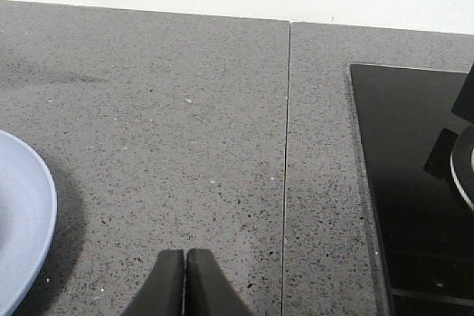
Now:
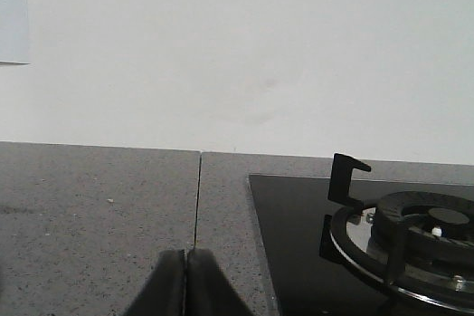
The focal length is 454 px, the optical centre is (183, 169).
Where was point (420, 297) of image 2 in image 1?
out of view
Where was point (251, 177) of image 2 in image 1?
[352, 67]
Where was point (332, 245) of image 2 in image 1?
[451, 179]
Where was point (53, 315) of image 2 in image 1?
[140, 260]
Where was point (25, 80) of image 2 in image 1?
out of view
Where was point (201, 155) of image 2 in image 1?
[290, 28]
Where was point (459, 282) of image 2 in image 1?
out of view
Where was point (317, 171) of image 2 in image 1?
[436, 56]
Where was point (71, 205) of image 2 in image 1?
[146, 106]
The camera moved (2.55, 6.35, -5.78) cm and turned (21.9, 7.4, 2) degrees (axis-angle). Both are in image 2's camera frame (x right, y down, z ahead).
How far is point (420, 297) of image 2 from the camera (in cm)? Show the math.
Same point in image 1: out of view, so can't triangulate
Depth ≈ 31.4 cm
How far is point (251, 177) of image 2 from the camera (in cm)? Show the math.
Same point in image 1: (352, 67)
Lens distortion: small
Without the rotation = (352, 67) rotated by (-21.9, -7.4, -2) degrees = (285, 239)
Parallax in y = 239 − 177 = 62 px
Pixels from centre = 239 − 169 = 70 px
Depth = (focal length × move down − pixels from centre × move ahead) / parallax = (454 × 6.35 − 70 × (-5.78)) / 62 = (2882.9 − (-404.6)) / 62 = 3287.5 / 62 = 53.0 cm
